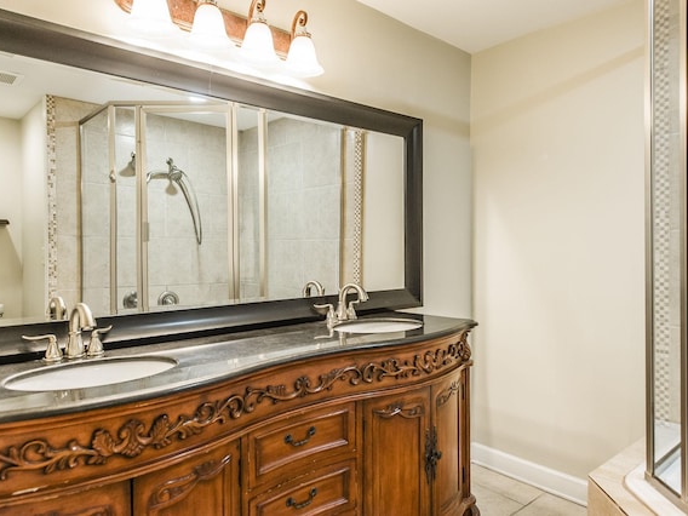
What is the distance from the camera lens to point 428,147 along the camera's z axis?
263 cm

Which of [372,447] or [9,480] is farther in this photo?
[372,447]

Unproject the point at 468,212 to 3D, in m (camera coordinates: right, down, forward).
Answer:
(0.73, -0.27, 2.86)

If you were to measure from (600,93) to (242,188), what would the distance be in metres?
1.79

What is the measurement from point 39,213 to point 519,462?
8.42 feet

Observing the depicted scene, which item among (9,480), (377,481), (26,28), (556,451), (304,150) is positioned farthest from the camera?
(556,451)

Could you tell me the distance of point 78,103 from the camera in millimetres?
1490

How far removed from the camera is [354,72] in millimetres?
2281

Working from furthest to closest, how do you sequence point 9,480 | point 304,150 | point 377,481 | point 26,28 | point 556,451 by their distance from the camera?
point 556,451
point 304,150
point 377,481
point 26,28
point 9,480

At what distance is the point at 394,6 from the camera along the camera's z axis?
233cm

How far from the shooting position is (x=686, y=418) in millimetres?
1466

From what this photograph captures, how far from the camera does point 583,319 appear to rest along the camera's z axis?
2.44m

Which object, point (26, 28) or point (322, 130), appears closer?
point (26, 28)

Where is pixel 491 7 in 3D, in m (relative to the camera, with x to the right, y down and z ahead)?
(0.71, -1.21, 2.34)

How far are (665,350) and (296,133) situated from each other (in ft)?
5.18

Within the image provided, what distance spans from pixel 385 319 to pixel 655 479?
110 cm

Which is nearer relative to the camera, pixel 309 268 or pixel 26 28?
pixel 26 28

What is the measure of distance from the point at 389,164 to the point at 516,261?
0.92 metres

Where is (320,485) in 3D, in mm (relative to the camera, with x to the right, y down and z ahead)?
(-75, 711, 1504)

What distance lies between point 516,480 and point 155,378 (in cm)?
224

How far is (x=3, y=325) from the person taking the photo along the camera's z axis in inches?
53.4

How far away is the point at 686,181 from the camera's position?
4.84 ft

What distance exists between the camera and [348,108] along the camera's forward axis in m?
2.22
